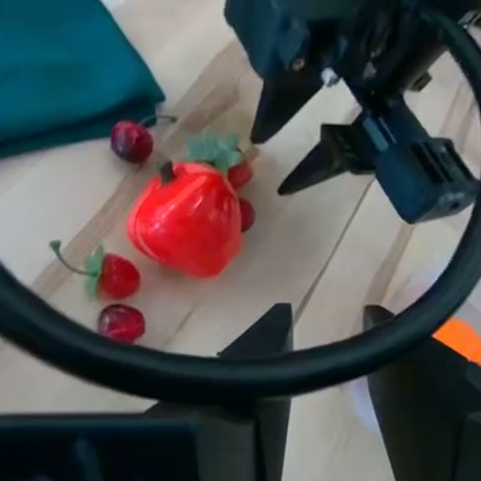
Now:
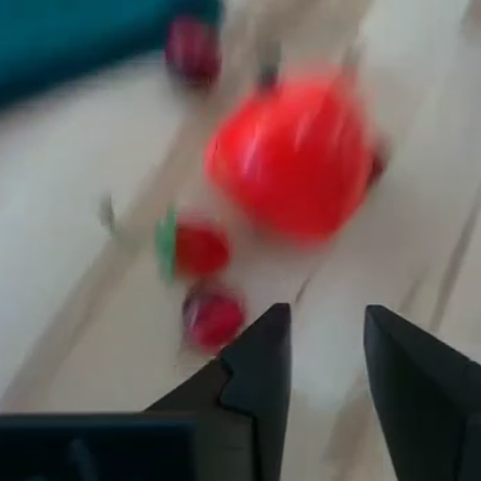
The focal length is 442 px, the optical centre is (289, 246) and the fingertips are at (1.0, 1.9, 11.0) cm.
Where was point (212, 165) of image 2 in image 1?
[130, 227]
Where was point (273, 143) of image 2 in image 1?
[175, 216]
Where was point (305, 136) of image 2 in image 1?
[196, 214]
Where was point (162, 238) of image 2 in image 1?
[91, 266]
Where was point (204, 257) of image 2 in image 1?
[121, 283]
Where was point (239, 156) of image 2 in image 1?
[152, 222]
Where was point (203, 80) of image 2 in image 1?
[136, 160]
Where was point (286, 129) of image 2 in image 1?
[184, 208]
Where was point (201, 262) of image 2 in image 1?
[117, 288]
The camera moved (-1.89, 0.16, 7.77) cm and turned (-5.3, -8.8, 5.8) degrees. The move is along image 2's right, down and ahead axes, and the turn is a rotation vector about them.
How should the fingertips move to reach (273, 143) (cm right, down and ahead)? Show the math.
Match in image 1: (175, 216)
Lens distortion: small
Corrected for the turn = (175, 216) rotated by (5.3, 8.8, -5.8) degrees = (240, 184)
Parallax in y = 184 - 143 = 41 px
Pixels from centre = 184 - 246 = -62 px
Depth = (focal length × move down - pixels from centre × move ahead) / parallax = (442 × 0.16 - (-62) × 7.77) / 41 = (70.72 - (-481.74)) / 41 = 552.46 / 41 = 13.5 cm
Right of the camera = (x - centre x) × depth / focal length = (273 - 289) × 13.5 / 442 = -0.5 cm
Down from the camera = (y - centre y) × depth / focal length = (143 - 246) × 13.5 / 442 = -3.1 cm
Offset = (right, down, depth) - fingertips = (-0.5, -3.1, 13.5) - (1.0, 1.9, 11.0) = (-1.5, -5.0, 2.5) cm
If I closed now, would that point be between the fingertips? no
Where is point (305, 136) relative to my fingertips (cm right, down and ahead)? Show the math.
Match in image 1: (196, 214)
Lens distortion: small
Corrected for the turn = (196, 214) rotated by (5.3, 8.8, -5.8) degrees = (260, 180)
Parallax in x = 260 - 305 = -45 px
Pixels from centre = 260 - 289 = -29 px
Depth = (focal length × move right - pixels from centre × move ahead) / parallax = (442 × (-1.89) - (-29) × 7.77) / (-45) = (-835.38 - (-225.33)) / (-45) = -610.05 / (-45) = 13.6 cm
Right of the camera = (x - centre x) × depth / focal length = (305 - 289) × 13.6 / 442 = 0.5 cm
Down from the camera = (y - centre y) × depth / focal length = (136 - 246) × 13.6 / 442 = -3.4 cm
Offset = (right, down, depth) - fingertips = (0.5, -3.4, 13.6) - (1.0, 1.9, 11.0) = (-0.5, -5.3, 2.6) cm
If I closed now, would that point be between the fingertips? no
